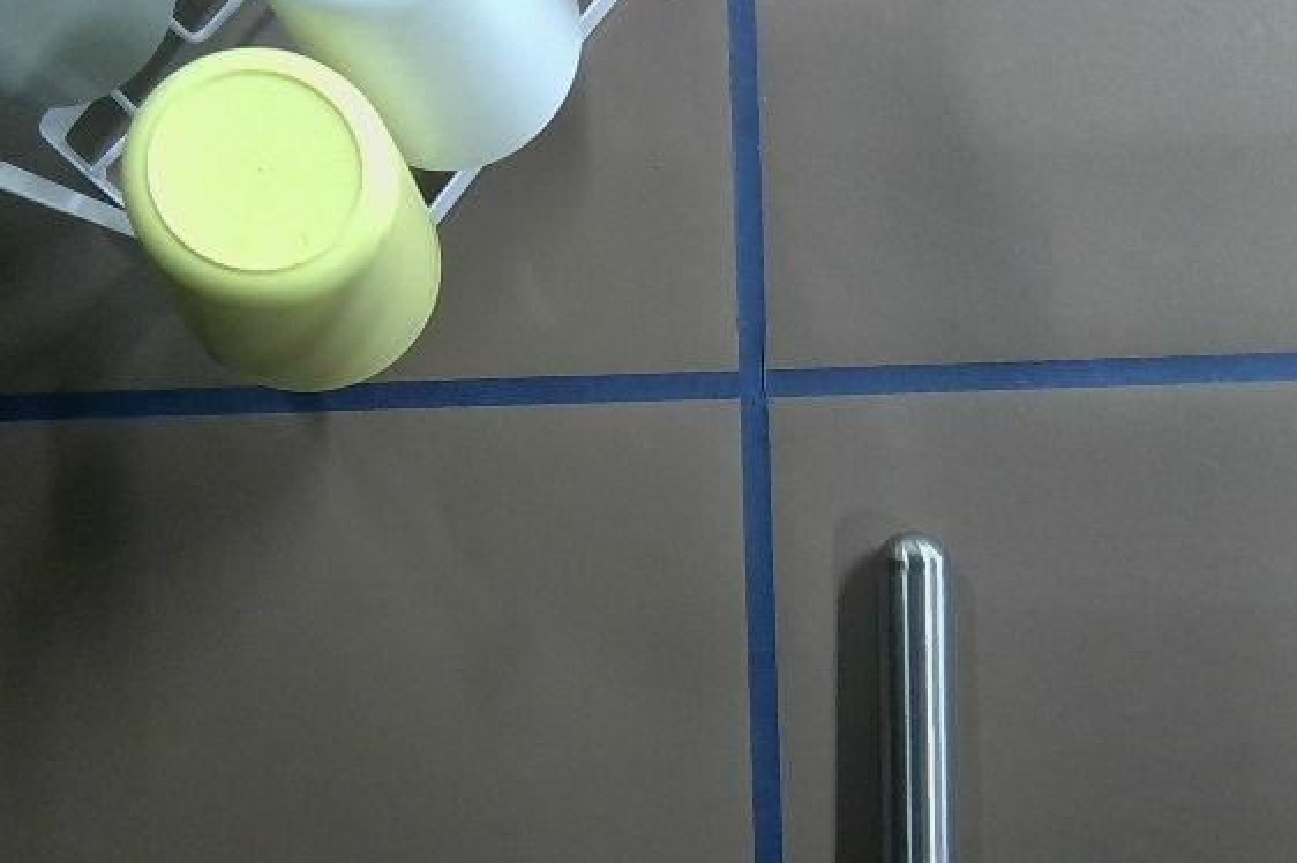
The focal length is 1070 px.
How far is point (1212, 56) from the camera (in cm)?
37.1
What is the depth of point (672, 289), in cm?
37.7
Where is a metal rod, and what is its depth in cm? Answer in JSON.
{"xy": [915, 631], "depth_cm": 35.6}
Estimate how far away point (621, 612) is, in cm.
37.5
